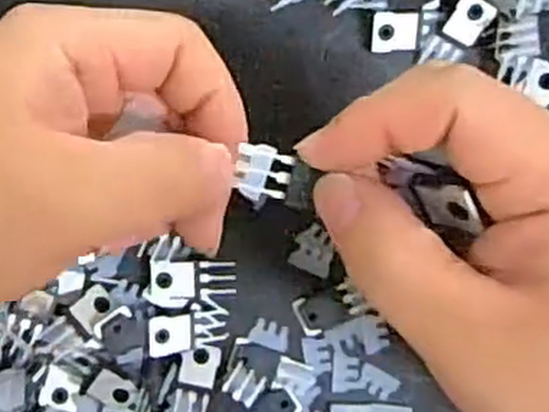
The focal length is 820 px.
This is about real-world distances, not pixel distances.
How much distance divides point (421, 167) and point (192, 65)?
0.07 m

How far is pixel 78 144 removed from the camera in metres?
0.20

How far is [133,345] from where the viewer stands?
0.32m

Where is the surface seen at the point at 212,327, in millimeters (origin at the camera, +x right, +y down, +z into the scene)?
(-25, 49, 332)

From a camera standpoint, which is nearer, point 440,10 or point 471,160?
point 471,160

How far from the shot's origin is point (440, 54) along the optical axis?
1.067 ft

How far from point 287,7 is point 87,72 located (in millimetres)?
130

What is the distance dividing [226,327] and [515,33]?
0.523 ft

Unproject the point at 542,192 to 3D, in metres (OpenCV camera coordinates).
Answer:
(0.063, -0.003, 0.200)

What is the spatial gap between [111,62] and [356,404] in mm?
191

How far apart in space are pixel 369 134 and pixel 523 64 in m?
0.14

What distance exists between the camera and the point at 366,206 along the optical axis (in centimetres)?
21.5

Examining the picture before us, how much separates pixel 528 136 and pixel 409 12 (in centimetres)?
13.0

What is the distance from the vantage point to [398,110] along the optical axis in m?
0.21

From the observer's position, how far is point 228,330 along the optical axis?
1.096 ft

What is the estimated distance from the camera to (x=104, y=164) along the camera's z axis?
206 millimetres

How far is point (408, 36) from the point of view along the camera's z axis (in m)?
0.32

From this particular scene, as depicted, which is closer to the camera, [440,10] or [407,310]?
[407,310]

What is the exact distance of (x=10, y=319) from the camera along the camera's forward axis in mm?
298

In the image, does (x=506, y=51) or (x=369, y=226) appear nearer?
(x=369, y=226)

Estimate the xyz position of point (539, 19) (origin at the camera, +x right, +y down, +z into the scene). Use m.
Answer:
(0.097, -0.069, 0.308)
